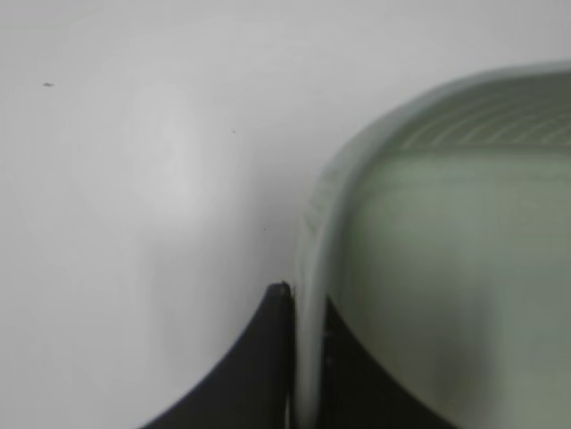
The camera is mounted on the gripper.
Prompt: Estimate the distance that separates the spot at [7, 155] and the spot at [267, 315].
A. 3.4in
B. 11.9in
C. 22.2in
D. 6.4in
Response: D.

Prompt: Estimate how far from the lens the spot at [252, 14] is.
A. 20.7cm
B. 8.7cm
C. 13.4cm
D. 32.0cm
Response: A.

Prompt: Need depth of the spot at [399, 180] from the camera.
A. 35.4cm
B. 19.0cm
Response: B.

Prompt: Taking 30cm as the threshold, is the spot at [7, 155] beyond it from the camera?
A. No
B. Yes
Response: A.

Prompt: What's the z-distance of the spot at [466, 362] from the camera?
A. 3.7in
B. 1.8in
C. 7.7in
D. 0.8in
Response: C.

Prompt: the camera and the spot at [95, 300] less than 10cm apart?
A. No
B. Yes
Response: A.

